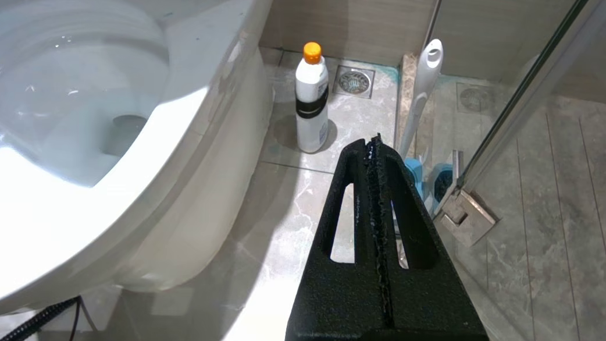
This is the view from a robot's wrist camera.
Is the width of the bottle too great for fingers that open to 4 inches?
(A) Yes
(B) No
B
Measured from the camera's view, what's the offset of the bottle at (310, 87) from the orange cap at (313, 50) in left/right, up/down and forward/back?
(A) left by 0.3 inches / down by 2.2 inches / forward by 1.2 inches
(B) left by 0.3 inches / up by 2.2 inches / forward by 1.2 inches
A
